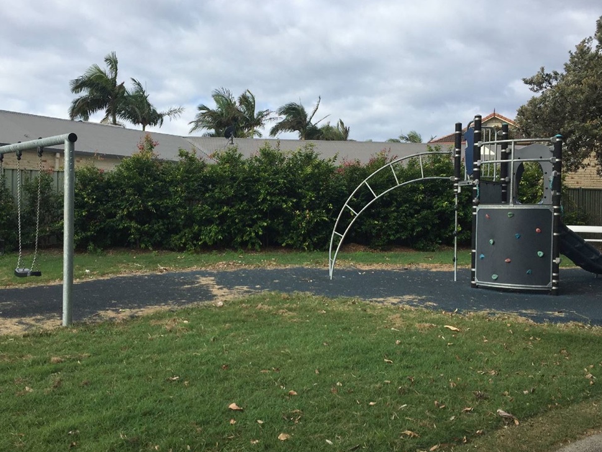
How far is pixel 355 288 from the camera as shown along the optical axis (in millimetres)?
9793

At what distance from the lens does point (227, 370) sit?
4.89 meters

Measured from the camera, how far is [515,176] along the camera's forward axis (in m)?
10.9

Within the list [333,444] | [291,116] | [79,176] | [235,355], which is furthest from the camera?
[291,116]

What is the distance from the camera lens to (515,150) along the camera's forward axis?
1131 cm

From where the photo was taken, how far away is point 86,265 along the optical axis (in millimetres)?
12589

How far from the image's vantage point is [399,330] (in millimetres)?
6515

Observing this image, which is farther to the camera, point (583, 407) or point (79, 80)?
point (79, 80)

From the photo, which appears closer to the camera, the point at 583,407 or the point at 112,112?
the point at 583,407

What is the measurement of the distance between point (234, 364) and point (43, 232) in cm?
1159

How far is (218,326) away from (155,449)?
3227 mm

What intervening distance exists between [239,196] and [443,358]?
11111 mm

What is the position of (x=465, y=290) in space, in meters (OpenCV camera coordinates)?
(2.92, 1.15, 9.90)

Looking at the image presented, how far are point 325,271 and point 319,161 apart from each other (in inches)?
202

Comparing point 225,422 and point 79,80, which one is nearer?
point 225,422

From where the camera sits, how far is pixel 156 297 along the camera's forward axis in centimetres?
857

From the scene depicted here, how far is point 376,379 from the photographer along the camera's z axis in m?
4.75

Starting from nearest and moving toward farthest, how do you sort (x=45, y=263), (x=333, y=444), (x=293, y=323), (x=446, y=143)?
(x=333, y=444), (x=293, y=323), (x=45, y=263), (x=446, y=143)

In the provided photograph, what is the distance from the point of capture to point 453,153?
1137 centimetres

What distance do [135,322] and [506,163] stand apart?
8.04m

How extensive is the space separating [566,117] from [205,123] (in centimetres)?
2743

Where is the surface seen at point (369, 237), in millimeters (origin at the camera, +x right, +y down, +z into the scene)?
(2122, 344, 17118)

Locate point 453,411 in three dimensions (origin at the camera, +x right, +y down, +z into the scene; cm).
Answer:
(113, 138, 415)
